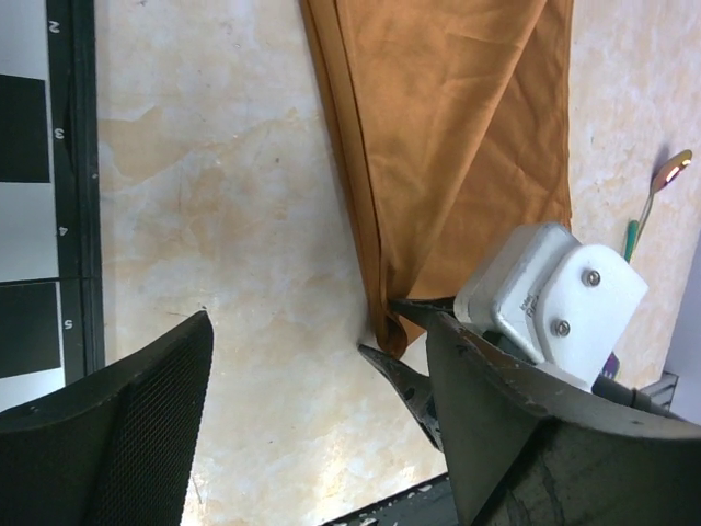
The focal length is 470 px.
<question>Depth to the spot at pixel (118,190), please. Give it in millimetres.</question>
<answer>The camera sees the spot at pixel (118,190) at a depth of 197 mm.</answer>
<question>Which has the larger distance to the camera, the spot at pixel (360,67) or the spot at pixel (464,238)?</question>
<answer>Of the two, the spot at pixel (360,67) and the spot at pixel (464,238), the farther is the spot at pixel (464,238).</answer>
<question>What's the distance from my viewpoint to the spot at pixel (294,249) (millimetres)?</question>
<answer>Seen from the camera, the spot at pixel (294,249) lies at a depth of 263 mm.</answer>
<question>More than 46 mm between the camera and the spot at pixel (111,465)? (yes/no)</question>
<answer>yes</answer>
<question>Compared with the spot at pixel (42,72), is the spot at pixel (252,151) farther from the camera? (yes/no)</question>
<answer>yes</answer>
<question>Estimate how far the spot at pixel (252,151) lies from the spot at pixel (464,238) in the physical scene. Give it in millimetres.</question>
<answer>From the spot at pixel (464,238) to the spot at pixel (252,151) it is 182 mm.</answer>
